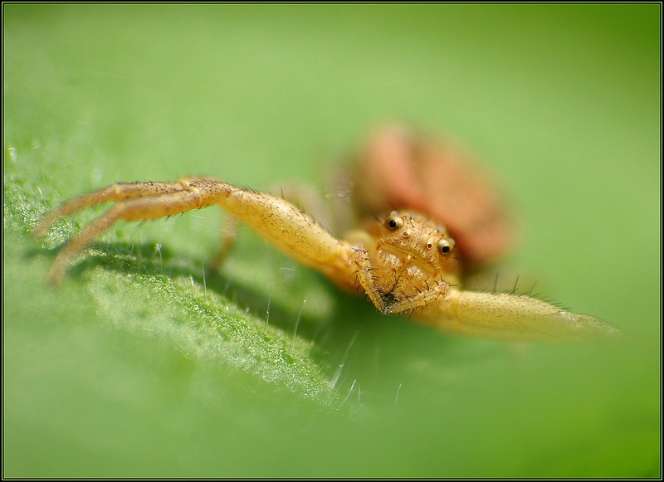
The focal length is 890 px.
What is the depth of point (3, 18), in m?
0.021
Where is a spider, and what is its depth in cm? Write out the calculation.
Position in the image: (358, 260)
Edges: (55, 210), (615, 330)
Size in the image = √((615 − 55)² + (330 − 210)²) = 573 px
True size ≈ 1.1 cm
Depth = focal length × true size ÷ size in the image = 890 × 1.1 ÷ 573 = 1.7 cm
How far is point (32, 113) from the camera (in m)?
0.018
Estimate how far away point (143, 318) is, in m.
0.014
